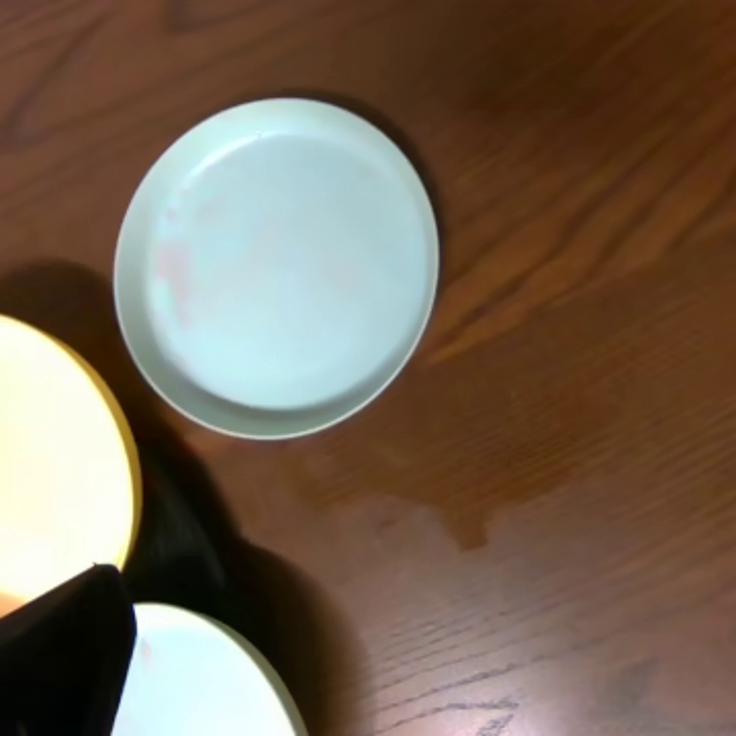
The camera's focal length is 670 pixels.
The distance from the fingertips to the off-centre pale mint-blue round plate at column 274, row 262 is 305 mm.
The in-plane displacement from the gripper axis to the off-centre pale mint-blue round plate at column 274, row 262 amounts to 94 mm left and 30 mm down.
